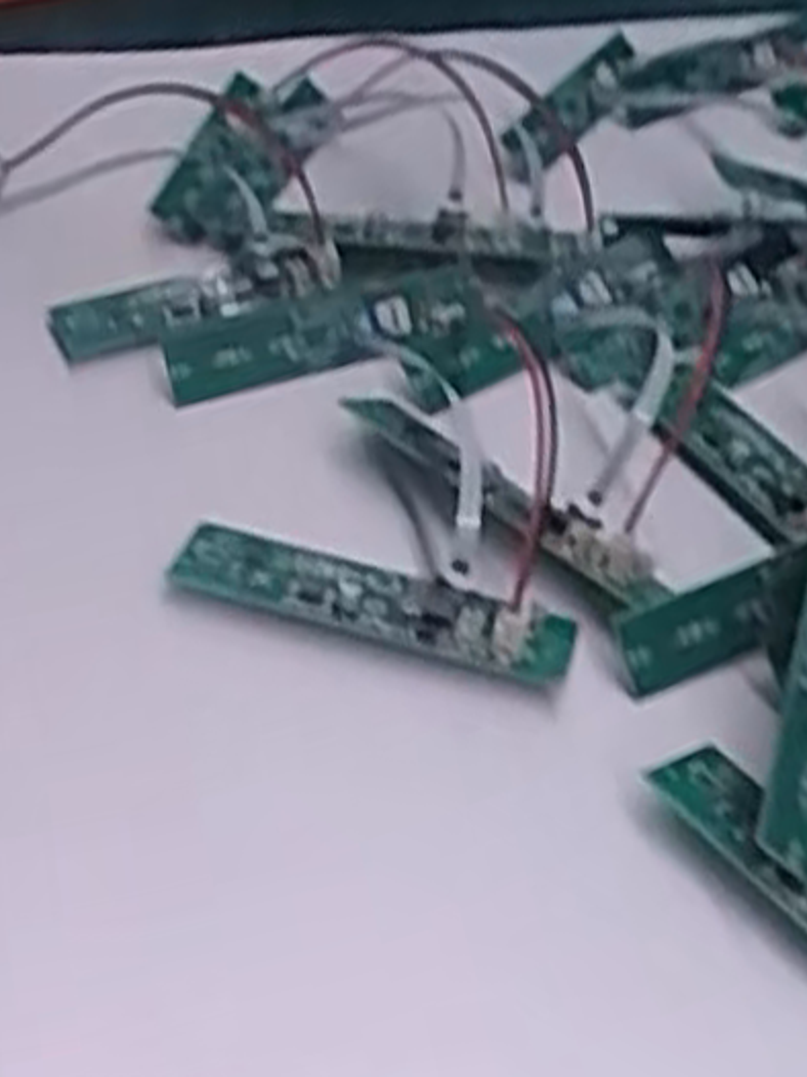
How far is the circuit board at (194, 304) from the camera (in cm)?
39.1
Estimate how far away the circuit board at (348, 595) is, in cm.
31.9
